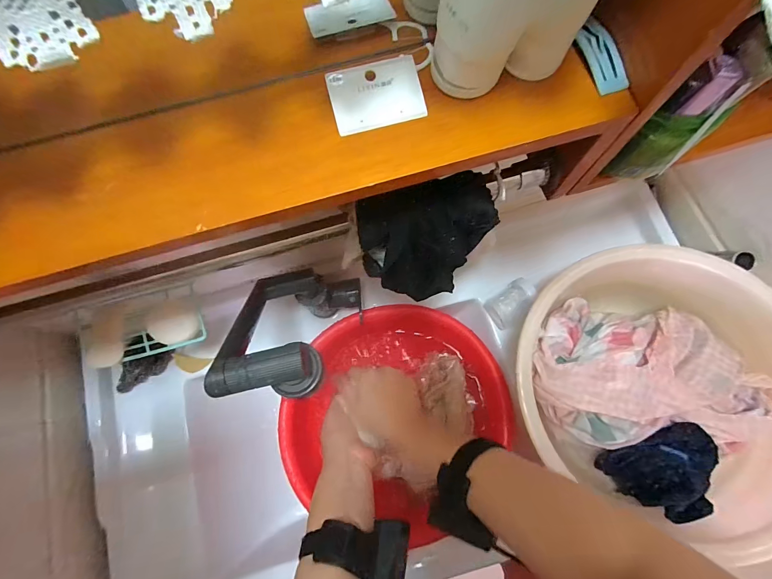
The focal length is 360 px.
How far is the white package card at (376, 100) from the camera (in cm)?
21.5
